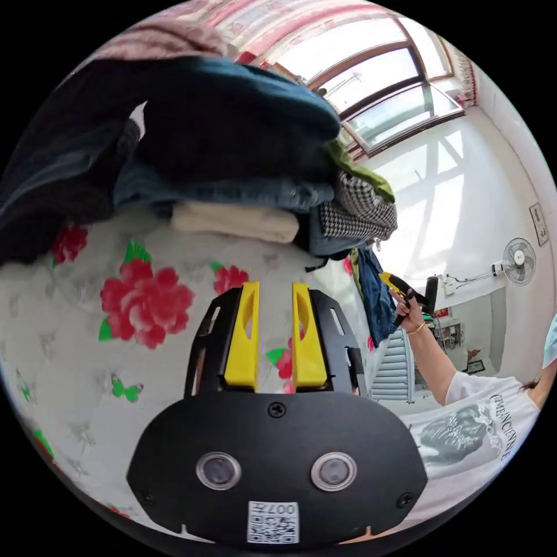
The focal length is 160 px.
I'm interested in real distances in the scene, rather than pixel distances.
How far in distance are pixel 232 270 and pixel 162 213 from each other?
0.17 meters

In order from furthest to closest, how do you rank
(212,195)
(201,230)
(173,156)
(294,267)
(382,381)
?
1. (382,381)
2. (294,267)
3. (201,230)
4. (212,195)
5. (173,156)

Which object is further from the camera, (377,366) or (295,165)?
(377,366)

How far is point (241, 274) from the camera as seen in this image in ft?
0.98

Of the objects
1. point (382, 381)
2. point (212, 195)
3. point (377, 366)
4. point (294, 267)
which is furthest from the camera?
point (382, 381)

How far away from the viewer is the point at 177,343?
19.0 centimetres

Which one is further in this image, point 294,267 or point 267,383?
point 294,267

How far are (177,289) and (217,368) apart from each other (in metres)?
0.20

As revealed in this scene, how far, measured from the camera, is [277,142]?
154mm

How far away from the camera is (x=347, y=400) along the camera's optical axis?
0.157ft

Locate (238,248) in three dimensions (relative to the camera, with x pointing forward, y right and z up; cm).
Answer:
(31.2, -8.2, 6.9)

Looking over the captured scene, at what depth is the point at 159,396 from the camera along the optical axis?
0.478 ft

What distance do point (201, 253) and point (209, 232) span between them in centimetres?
5.0

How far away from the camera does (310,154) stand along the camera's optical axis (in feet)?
0.64

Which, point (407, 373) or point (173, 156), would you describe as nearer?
point (173, 156)

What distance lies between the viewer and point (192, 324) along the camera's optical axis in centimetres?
21.3

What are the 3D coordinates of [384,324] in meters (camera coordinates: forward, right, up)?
(0.741, 0.557, -0.216)

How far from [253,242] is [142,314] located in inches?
9.93

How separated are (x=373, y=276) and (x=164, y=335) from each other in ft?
2.83

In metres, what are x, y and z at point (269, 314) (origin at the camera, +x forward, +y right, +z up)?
(0.312, -0.019, -0.059)

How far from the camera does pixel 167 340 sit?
182 mm

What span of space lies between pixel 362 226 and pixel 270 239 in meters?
0.22

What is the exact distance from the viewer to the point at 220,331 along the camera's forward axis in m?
0.08
